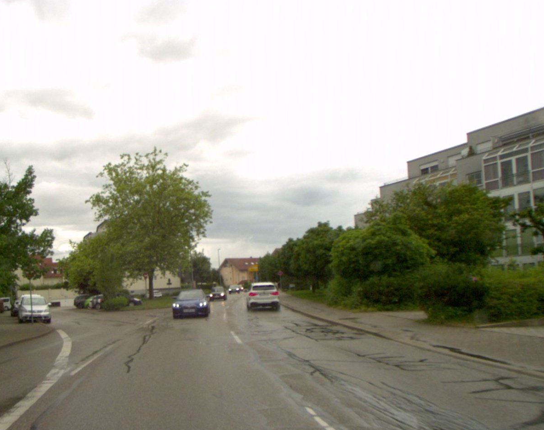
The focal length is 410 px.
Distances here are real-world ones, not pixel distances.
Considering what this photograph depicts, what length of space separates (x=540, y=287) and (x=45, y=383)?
13762 mm

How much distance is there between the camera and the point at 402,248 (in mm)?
21035

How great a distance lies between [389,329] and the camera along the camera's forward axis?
46.9 ft

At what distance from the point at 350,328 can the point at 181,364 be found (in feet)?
24.4

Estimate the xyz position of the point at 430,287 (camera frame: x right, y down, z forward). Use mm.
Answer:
(4497, 2303, 14308)

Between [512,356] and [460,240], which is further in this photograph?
[460,240]

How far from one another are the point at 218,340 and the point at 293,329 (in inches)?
141

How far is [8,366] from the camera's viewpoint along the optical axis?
787 cm

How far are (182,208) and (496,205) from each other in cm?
2750

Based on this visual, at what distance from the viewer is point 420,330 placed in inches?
543

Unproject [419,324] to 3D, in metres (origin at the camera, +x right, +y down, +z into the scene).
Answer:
(4.46, 3.58, 14.79)

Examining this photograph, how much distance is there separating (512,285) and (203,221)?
104 ft

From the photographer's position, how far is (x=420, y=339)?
12110mm

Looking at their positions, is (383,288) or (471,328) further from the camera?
(383,288)

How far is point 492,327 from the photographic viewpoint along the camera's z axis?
43.8 ft

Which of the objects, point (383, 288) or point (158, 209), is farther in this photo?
point (158, 209)

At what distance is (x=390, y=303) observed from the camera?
1933 centimetres

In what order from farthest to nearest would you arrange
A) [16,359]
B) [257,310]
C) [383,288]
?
1. [257,310]
2. [383,288]
3. [16,359]

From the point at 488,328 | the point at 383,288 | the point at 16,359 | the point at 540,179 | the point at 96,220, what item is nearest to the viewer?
the point at 16,359

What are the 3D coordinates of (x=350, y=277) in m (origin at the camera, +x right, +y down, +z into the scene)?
(3.62, 3.25, 22.95)

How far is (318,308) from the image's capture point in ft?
80.7

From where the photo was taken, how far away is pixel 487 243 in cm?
2961

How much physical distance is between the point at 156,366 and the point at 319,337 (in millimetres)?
6046
